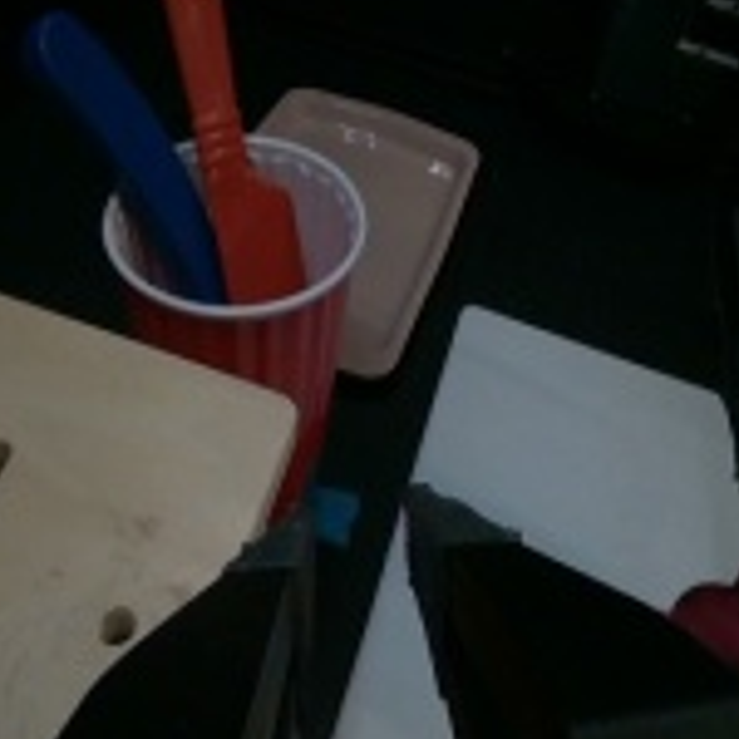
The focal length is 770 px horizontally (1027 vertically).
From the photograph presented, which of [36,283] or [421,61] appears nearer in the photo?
[36,283]

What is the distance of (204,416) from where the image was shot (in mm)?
222

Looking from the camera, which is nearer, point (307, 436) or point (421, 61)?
point (307, 436)

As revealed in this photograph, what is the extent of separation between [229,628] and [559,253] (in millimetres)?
423

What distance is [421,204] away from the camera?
0.506 metres

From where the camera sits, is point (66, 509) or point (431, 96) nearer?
point (66, 509)

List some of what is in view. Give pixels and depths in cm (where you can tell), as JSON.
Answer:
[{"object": "blue knife", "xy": [105, 125], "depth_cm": 26.5}, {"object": "red cup", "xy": [243, 362]}, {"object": "red knife", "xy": [194, 32], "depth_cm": 29.0}]

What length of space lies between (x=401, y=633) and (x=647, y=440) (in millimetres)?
161

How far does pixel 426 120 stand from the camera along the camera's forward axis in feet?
1.897

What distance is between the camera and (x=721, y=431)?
40.3 centimetres

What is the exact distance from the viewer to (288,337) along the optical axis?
0.263 m

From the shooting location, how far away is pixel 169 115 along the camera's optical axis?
550 millimetres

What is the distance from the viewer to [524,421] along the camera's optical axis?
1.288 ft

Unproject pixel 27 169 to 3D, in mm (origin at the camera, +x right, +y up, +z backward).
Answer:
(-219, 96, -489)

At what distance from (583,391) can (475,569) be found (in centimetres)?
32.0

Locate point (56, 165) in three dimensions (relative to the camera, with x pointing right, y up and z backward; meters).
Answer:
(-0.202, 0.099, -0.496)

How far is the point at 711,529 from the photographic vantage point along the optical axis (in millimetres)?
363
